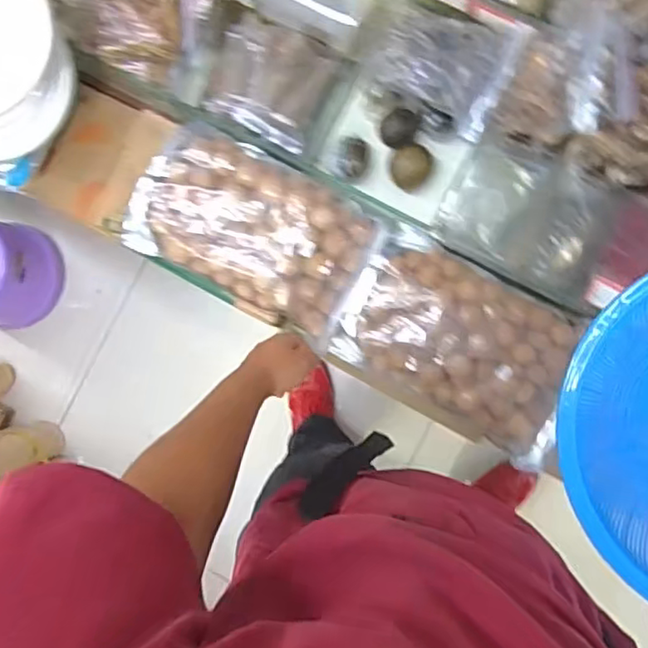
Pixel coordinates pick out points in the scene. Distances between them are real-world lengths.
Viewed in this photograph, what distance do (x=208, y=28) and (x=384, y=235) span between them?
38.2 cm

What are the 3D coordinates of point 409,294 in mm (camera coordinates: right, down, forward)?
(112, -38, 828)

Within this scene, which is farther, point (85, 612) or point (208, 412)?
point (208, 412)

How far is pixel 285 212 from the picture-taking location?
81.4 centimetres

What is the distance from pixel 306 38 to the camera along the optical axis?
85.5 centimetres

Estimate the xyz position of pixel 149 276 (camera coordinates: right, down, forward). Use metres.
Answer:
(-0.411, -0.112, 1.498)

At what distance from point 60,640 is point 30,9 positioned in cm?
78.9

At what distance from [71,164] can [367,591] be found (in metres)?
0.80

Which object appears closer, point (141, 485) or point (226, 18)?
point (141, 485)

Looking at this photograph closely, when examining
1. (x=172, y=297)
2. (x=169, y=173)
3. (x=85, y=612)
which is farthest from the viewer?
(x=172, y=297)

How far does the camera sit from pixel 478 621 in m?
0.36

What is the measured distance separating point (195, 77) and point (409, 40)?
320 millimetres

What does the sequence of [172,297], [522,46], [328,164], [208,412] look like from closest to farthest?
[208,412] → [522,46] → [328,164] → [172,297]

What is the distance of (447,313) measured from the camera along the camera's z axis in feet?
2.70

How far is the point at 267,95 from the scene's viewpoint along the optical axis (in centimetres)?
87.1

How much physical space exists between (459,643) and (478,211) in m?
0.59

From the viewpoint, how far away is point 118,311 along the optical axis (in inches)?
59.34

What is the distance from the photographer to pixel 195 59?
89.6cm

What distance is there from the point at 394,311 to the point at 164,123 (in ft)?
1.35

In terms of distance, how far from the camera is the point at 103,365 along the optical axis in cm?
152.9

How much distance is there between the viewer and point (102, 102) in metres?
0.93

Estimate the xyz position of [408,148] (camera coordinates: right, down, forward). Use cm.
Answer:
(11.9, -24.7, 89.6)

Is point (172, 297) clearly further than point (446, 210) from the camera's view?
Yes
